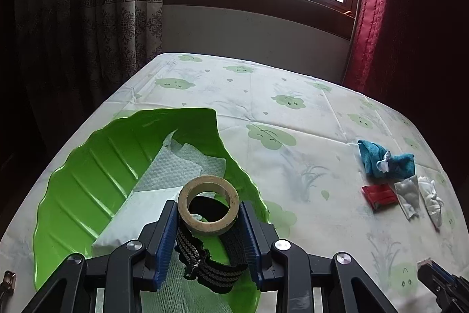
<question>Suppose the image is mirrored across its horizontal midline. Is the green leaf-shaped tray at x=87, y=190 then right or left of centre?
1. left
2. right</question>
<answer>1</answer>
<question>Rotating the image by a full turn, which half holds the green leaf-shaped tray at x=87, y=190, right or left?
1. left
2. right</question>
<answer>1</answer>
